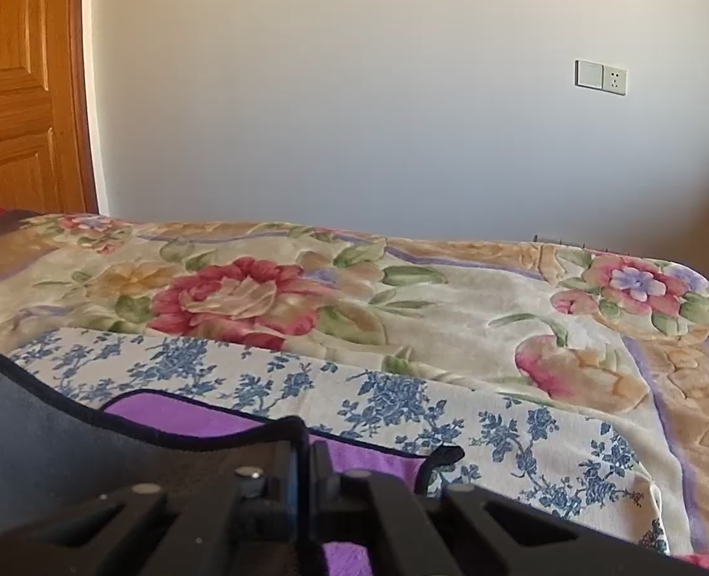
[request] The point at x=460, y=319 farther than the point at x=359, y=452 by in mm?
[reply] ~264 millimeters
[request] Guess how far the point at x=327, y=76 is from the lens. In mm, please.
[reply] ~1477 millimeters
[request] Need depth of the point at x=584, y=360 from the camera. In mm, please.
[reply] ~506 millimeters
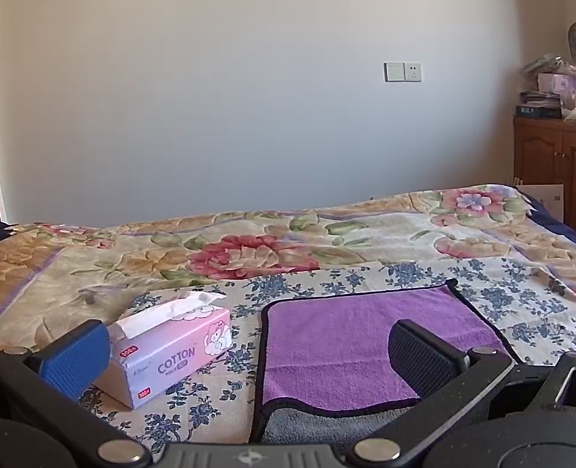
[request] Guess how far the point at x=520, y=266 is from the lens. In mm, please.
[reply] ~695 millimeters
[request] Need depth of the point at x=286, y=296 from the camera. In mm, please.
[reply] ~659 millimeters
